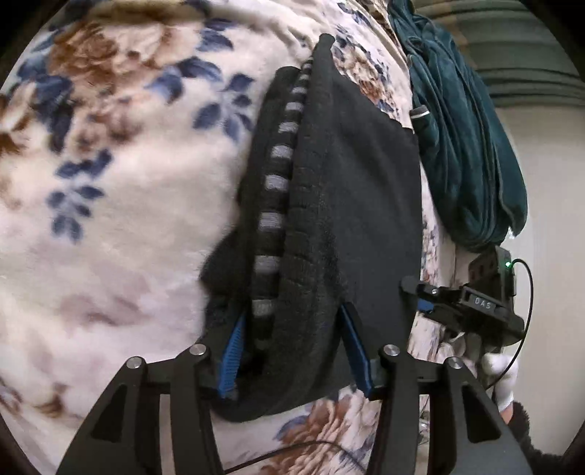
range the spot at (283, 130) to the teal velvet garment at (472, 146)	0.527 metres
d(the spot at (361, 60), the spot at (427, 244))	0.372 metres
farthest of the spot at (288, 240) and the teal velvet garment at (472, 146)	the teal velvet garment at (472, 146)
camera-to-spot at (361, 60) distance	0.230 metres
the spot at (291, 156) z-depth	0.104 metres
